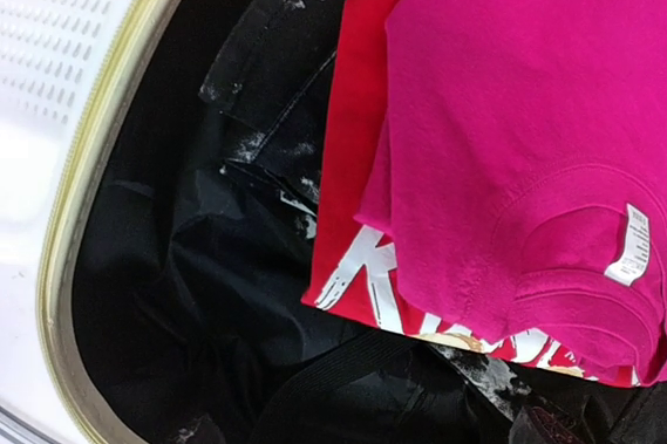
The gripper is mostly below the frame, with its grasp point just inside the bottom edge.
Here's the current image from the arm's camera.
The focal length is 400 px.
> How much reach is still needed along the approach axis to get level with the magenta cotton T-shirt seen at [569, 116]? Roughly is fine.
Looks like 107 mm.
> camera image wise should i go up or down to be aiming at the magenta cotton T-shirt
Looks like up.
> which way to nudge the arm for the magenta cotton T-shirt, left or right
Right, judging by the image.
